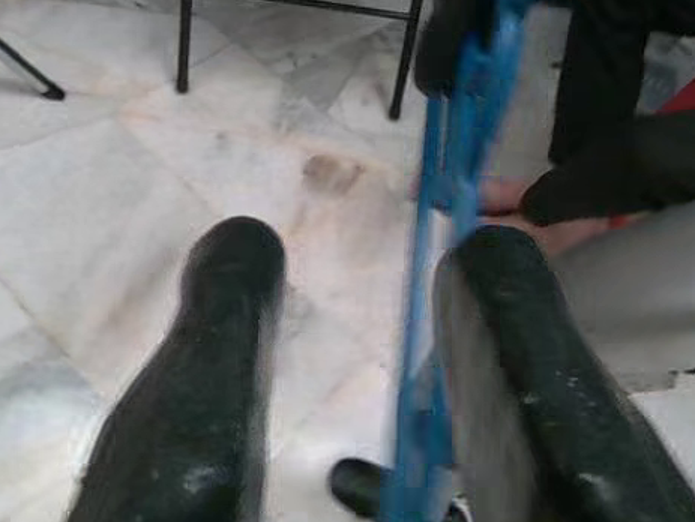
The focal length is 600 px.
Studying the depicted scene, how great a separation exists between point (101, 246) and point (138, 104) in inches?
11.73

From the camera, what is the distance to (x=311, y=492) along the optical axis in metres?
0.82

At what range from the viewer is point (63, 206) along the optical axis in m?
0.94

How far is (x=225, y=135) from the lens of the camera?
107.2 cm

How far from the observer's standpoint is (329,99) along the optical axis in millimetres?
1166

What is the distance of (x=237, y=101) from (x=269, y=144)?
11.4cm

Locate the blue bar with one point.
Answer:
(458,156)

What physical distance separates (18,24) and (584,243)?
114.3 centimetres

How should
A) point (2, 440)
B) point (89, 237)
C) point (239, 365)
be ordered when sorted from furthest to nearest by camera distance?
point (89, 237)
point (2, 440)
point (239, 365)

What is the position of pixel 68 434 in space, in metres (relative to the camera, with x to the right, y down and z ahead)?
(-0.370, 0.230, 0.783)

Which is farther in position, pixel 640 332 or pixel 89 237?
pixel 89 237

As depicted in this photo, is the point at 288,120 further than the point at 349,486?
Yes

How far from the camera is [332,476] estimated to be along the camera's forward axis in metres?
0.84

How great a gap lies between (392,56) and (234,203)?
0.50 metres

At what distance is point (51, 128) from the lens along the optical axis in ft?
3.29

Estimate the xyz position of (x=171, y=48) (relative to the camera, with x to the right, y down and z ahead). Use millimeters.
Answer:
(-339, -411, 1146)

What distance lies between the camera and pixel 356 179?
1090 mm

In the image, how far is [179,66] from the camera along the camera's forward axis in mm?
1069
